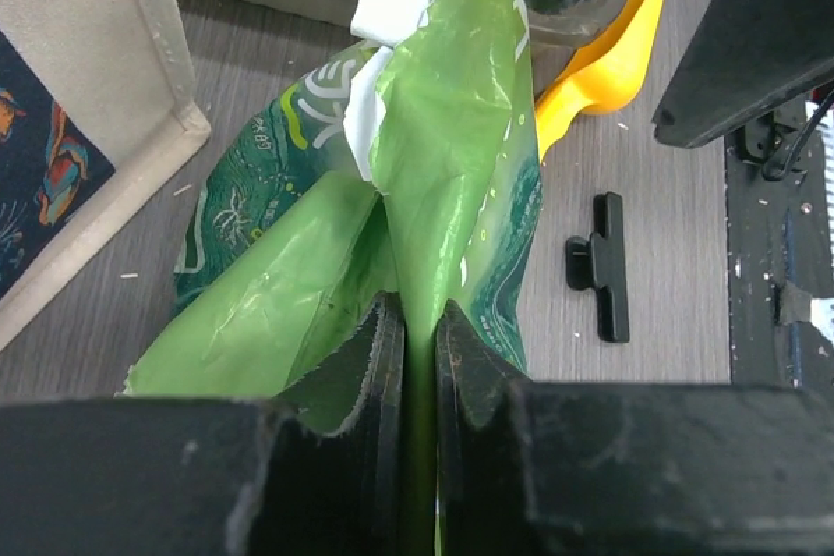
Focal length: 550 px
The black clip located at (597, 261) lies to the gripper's right.
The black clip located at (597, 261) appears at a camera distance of thirty-five centimetres.
